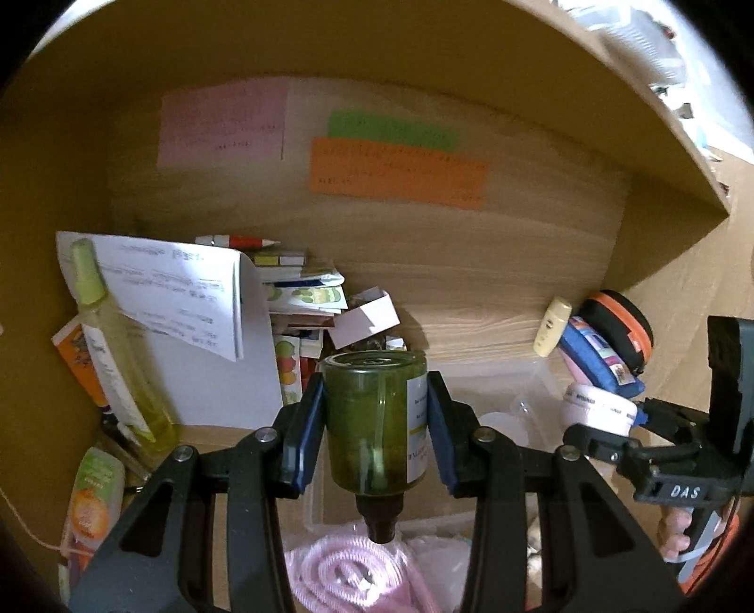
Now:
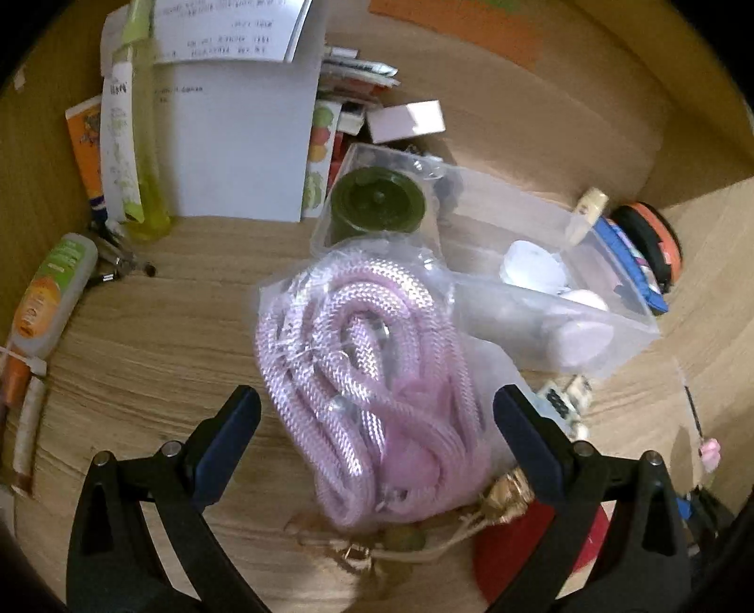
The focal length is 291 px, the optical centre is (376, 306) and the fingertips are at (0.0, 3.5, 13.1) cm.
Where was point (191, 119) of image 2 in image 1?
[167, 354]
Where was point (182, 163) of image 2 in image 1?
[171, 386]
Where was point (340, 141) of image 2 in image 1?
[306, 362]
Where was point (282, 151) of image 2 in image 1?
[257, 384]
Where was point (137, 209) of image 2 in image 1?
[147, 434]
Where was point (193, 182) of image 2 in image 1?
[186, 401]
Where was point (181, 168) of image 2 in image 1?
[171, 390]
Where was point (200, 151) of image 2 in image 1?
[186, 382]
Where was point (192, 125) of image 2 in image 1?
[170, 359]
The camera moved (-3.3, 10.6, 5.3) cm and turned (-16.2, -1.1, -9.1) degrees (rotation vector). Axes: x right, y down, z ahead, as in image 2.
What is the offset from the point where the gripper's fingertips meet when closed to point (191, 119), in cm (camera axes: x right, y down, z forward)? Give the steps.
Same point in image 1: (167, 354)
Lens distortion: too large to triangulate
Depth ≈ 15.9 cm
Right of the camera ≈ -14.8 cm
Down from the camera ≈ -14.9 cm
Offset = (right, down, depth) - fingertips = (-14.8, -14.9, 15.9) - (0.0, 3.5, 13.1) = (-14.8, -18.4, 2.8) cm
Would closing now pinch that exact spot? no
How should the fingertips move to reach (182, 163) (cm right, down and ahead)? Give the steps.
Same point in image 1: (171, 386)
Lens distortion: too large to triangulate
Depth ≈ 18.5 cm
Right of the camera ≈ -16.7 cm
Down from the camera ≈ -12.3 cm
Offset = (right, down, depth) - fingertips = (-16.7, -12.3, 18.5) - (0.0, 3.5, 13.1) = (-16.7, -15.8, 5.4) cm
Would closing now pinch that exact spot? no
